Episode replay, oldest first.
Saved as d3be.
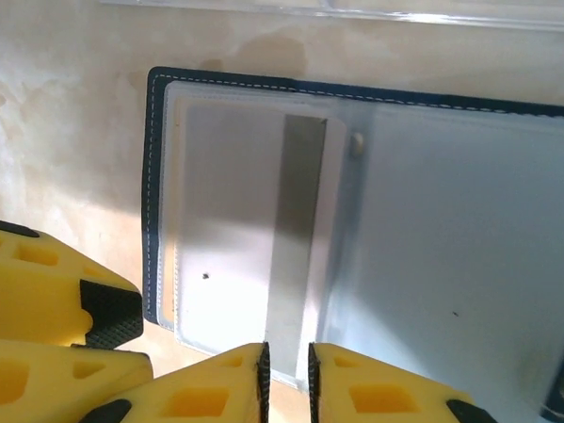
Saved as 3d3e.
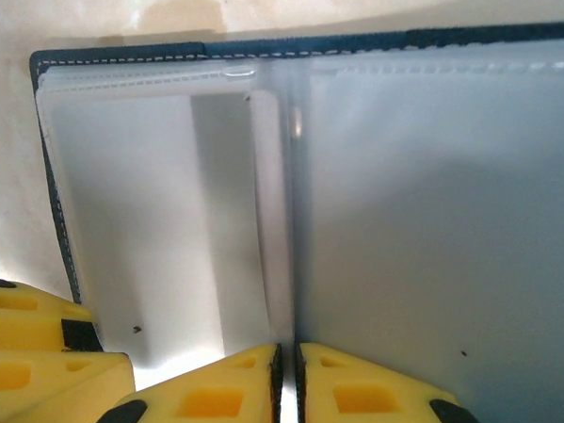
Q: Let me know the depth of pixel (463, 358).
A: 69 millimeters
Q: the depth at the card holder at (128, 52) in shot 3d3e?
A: 88 millimeters
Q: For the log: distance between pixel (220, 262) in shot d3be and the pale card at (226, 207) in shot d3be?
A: 21 millimeters
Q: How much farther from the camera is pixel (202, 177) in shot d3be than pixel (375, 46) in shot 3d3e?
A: 70 millimeters
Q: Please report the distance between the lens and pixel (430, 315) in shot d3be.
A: 108 millimeters
